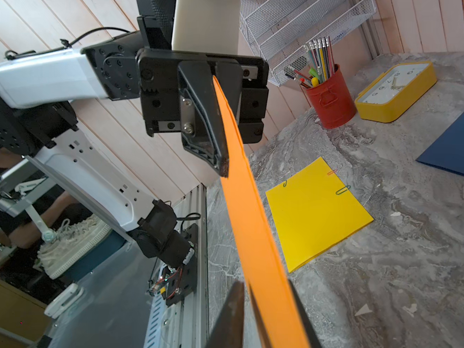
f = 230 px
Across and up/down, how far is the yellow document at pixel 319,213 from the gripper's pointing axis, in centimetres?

Right by 9.7 cm, down by 17.7 cm

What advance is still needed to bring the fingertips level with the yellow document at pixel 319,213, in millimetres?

273 mm

